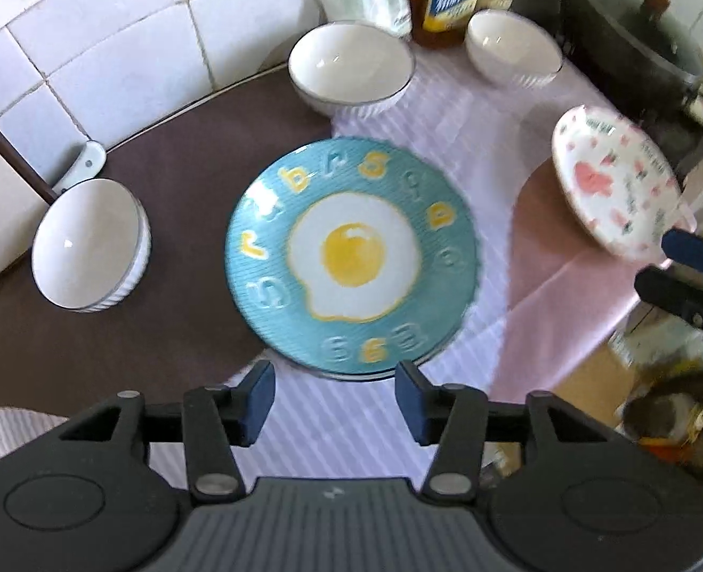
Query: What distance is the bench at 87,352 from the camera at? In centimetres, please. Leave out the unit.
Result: 28.5
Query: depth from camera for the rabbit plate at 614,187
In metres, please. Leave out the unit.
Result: 0.377
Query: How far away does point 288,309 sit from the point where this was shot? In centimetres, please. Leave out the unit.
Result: 28.5
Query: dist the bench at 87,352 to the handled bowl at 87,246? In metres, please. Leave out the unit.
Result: 0.092
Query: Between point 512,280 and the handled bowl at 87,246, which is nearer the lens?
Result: handled bowl at 87,246
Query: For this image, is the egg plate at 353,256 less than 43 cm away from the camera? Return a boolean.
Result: True
